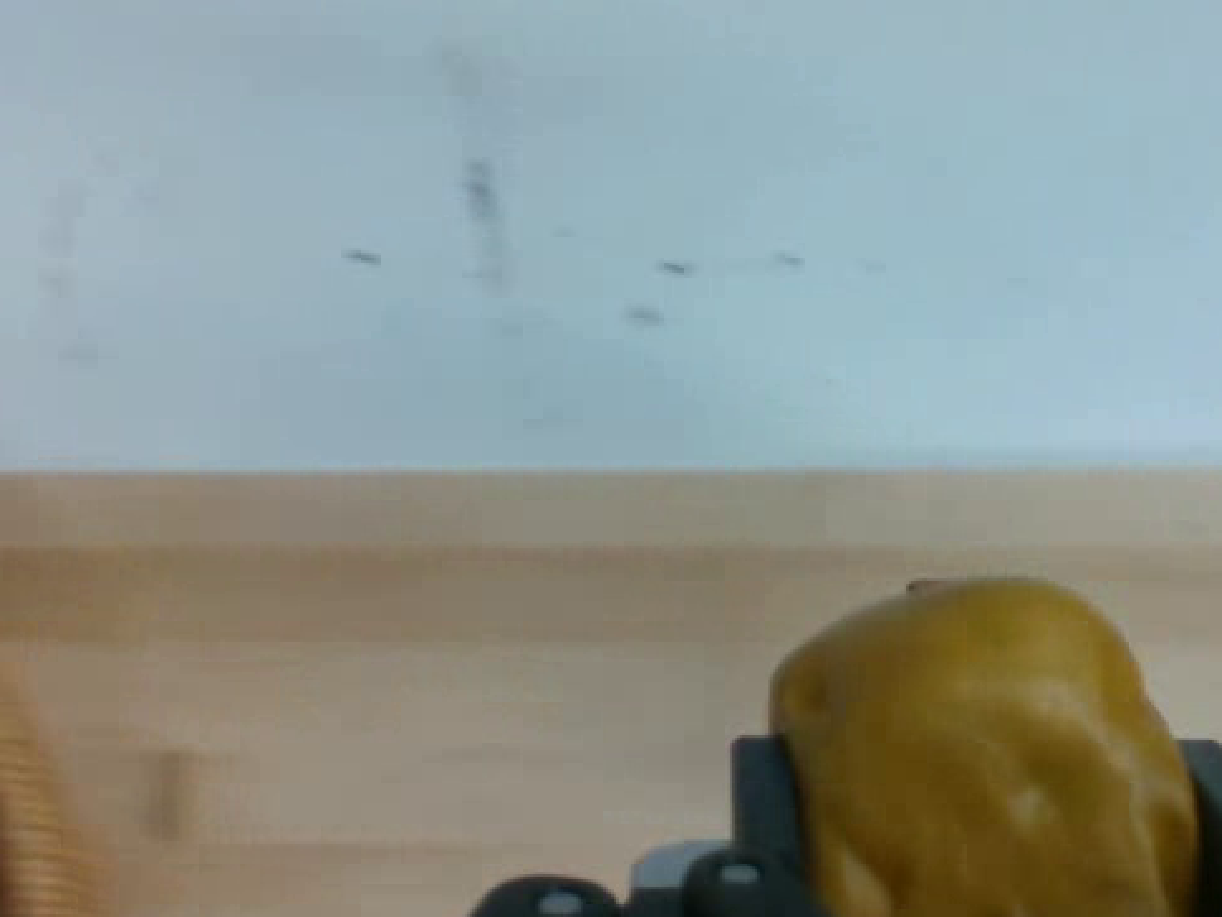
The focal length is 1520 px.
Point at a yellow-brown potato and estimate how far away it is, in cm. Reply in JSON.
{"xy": [1001, 807], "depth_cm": 15.3}
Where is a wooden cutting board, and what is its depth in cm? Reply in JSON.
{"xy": [425, 695], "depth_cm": 37.0}
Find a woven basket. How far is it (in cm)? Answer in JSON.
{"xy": [6, 895], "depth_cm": 27.7}
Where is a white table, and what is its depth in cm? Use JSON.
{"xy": [725, 188], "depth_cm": 41.3}
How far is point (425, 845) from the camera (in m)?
0.358
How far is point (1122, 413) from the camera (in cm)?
38.7
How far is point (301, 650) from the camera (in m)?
0.376
